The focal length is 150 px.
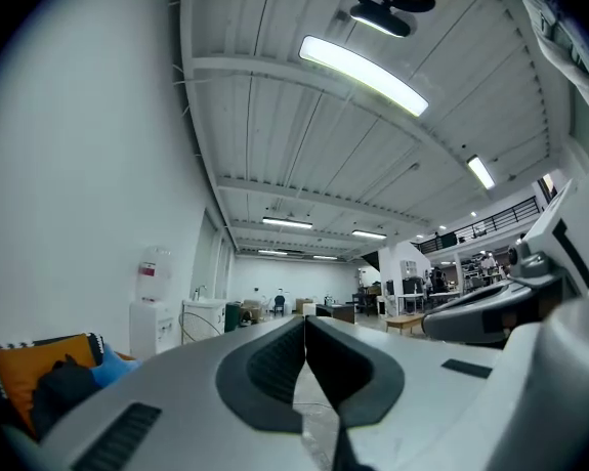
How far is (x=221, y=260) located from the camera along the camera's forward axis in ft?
14.59

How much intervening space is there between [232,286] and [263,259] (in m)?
1.38

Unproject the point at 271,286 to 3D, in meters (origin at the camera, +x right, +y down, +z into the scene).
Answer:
(-0.763, 1.696, 4.990)

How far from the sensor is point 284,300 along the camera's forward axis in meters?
4.89

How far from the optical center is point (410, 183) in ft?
7.88

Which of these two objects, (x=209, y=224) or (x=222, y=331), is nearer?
(x=222, y=331)

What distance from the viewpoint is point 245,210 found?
3.69 meters

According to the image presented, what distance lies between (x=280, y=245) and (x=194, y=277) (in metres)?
2.99

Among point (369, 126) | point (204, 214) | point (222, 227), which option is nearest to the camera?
point (369, 126)

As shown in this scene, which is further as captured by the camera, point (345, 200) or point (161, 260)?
point (345, 200)

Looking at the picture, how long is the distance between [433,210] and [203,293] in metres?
5.65

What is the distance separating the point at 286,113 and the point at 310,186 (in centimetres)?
145.1

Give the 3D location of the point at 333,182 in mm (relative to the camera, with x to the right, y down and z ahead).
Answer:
(693, -956, 2658)

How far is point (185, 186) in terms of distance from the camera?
1.77m

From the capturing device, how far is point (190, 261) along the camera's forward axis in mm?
2112

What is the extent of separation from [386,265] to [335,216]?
254.4 cm

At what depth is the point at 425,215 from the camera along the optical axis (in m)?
3.43

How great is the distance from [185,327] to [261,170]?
2.62 m

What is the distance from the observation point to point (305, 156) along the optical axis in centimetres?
212.3

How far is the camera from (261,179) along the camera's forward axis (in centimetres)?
265.4

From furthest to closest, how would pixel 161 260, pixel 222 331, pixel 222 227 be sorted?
pixel 222 227 → pixel 222 331 → pixel 161 260

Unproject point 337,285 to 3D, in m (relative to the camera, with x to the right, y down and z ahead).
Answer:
(1.538, 1.786, 5.244)

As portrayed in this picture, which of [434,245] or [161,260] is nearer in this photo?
[161,260]
